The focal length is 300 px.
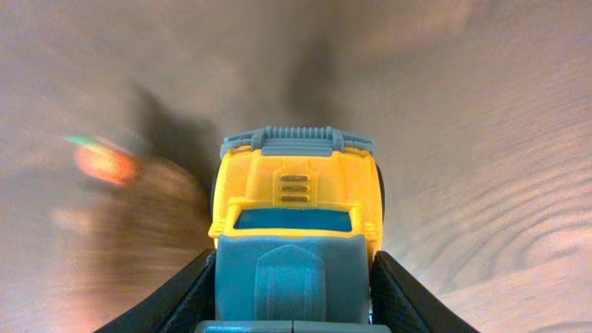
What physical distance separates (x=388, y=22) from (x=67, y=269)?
281 millimetres

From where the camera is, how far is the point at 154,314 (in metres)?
0.060

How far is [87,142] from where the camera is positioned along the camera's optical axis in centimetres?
20.4

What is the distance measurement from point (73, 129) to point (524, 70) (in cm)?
30.4

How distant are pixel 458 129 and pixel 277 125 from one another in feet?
0.396

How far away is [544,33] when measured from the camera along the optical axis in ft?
0.629

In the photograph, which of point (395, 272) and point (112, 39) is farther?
point (112, 39)

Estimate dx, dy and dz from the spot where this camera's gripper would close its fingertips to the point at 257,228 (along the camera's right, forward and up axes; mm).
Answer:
(-10, -10, 17)

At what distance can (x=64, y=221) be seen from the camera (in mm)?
211

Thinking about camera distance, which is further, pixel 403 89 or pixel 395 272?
pixel 403 89

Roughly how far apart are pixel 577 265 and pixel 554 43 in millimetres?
153

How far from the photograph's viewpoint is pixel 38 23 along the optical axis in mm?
196

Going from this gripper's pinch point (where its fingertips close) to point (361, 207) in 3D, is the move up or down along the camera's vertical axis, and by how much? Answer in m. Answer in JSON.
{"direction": "up", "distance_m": 0.022}

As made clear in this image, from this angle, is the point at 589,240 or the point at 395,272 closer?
the point at 395,272

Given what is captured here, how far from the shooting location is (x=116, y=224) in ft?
0.691

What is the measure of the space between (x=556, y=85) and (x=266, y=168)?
0.709 feet

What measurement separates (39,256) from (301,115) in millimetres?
213

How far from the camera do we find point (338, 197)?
0.088 meters

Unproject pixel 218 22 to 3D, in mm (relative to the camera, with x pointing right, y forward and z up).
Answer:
(-48, 194, 93)

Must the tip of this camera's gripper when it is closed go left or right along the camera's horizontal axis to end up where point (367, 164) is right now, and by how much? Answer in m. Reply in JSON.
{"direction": "right", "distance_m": 0.024}

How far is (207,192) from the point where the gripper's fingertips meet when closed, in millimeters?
128

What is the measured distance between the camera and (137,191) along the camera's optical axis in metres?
0.208

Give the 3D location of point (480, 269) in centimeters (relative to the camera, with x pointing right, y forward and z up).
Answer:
(13.2, 21.0, -7.4)

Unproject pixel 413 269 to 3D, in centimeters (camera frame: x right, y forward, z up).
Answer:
(8.4, 21.1, -7.4)

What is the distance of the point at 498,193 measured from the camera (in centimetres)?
20.4
